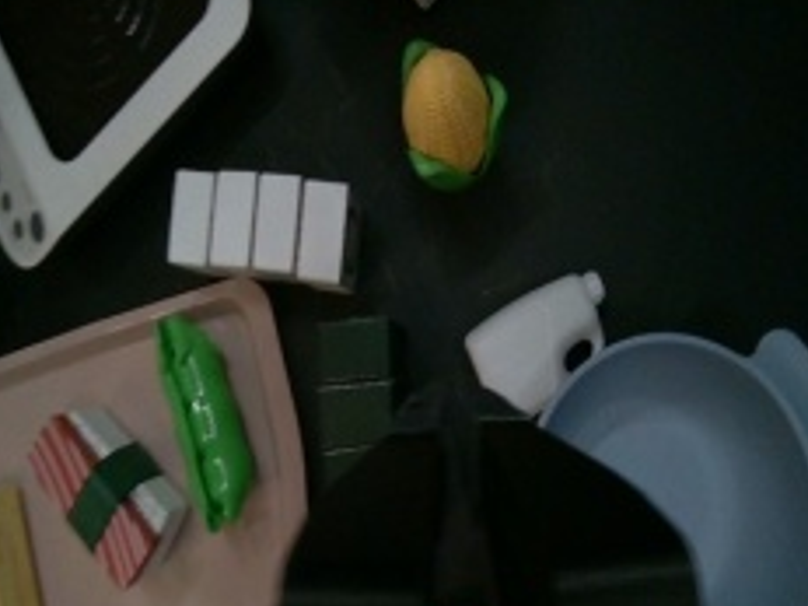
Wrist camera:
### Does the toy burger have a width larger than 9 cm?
No.

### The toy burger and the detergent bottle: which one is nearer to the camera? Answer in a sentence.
From the camera's viewpoint, the closer of the toy burger and the detergent bottle is the toy burger.

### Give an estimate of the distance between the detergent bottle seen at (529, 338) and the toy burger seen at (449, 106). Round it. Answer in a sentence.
Taking depth into account, the detergent bottle and the toy burger are 9 cm apart.

